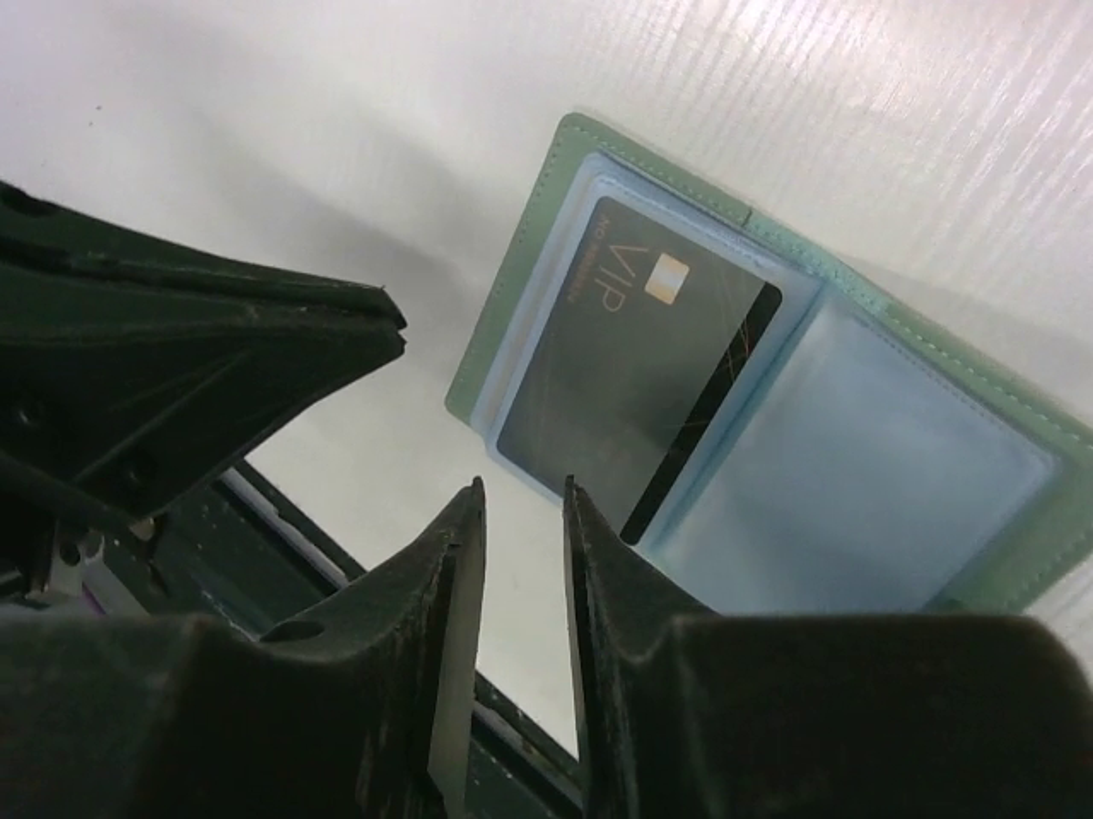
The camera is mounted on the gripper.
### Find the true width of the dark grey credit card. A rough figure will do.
5 centimetres

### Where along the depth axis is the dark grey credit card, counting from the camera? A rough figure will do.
18 centimetres

